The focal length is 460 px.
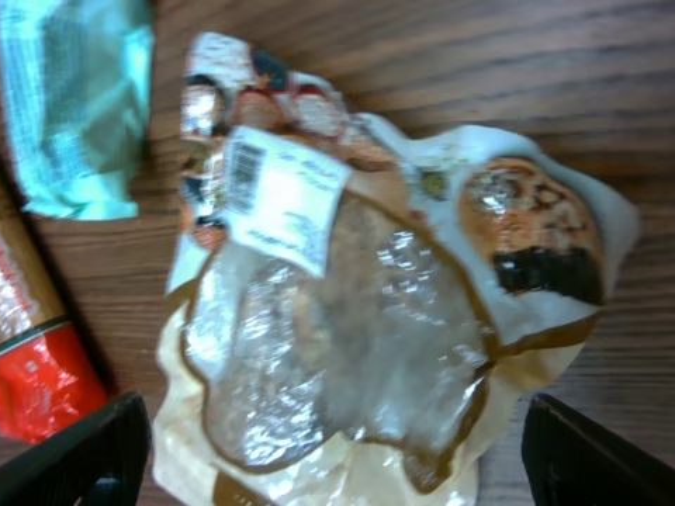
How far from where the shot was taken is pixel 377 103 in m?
0.159

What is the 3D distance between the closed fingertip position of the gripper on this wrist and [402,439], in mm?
54

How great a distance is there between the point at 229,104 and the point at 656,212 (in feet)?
0.447

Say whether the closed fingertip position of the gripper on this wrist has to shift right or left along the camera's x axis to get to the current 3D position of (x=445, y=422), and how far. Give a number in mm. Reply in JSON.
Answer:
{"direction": "right", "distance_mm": 33}

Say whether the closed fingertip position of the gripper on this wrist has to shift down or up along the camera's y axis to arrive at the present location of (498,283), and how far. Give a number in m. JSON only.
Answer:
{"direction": "up", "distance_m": 0.026}

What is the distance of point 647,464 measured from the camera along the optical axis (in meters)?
0.065

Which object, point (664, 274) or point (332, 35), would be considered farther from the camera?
point (332, 35)

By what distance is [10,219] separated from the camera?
24.7 cm

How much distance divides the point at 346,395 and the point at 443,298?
1.73 inches

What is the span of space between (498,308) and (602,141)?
0.195 feet

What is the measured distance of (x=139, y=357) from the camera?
9.82 inches

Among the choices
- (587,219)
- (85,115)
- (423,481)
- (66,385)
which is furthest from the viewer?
(66,385)

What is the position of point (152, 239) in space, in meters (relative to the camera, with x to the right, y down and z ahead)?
(-0.091, -0.007, 0.222)

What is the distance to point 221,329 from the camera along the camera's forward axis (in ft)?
0.524

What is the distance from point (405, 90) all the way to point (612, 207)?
2.89 inches

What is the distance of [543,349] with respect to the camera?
0.125m

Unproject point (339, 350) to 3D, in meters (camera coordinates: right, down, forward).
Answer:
(0.001, 0.031, 0.144)

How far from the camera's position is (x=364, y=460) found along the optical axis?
14.3 cm

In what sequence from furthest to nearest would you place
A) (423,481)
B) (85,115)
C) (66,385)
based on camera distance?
(66,385) → (85,115) → (423,481)

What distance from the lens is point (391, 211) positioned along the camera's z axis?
133 millimetres

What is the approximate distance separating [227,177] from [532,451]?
0.118 metres

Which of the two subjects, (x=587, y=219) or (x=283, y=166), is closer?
(x=587, y=219)

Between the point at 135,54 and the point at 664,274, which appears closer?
the point at 664,274

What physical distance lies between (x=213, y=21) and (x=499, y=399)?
171 mm

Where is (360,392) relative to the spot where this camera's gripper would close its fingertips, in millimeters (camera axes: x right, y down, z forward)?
(8, 9, 48)

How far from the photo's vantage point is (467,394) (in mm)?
131

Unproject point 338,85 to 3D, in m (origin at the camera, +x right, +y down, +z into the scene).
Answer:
(0.000, -0.060, 0.163)
